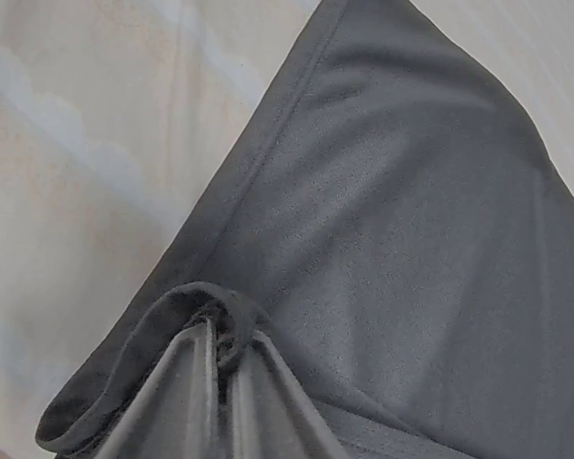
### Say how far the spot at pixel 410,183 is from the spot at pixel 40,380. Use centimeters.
19.4 cm or so.

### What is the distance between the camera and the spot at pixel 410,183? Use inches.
8.2 in from the camera.

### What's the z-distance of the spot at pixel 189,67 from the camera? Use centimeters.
15.2 cm from the camera.

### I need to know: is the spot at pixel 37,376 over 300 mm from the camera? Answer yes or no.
No

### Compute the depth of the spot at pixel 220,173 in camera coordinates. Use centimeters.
I'd say 15.7 cm.

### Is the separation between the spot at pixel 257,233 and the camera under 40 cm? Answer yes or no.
Yes

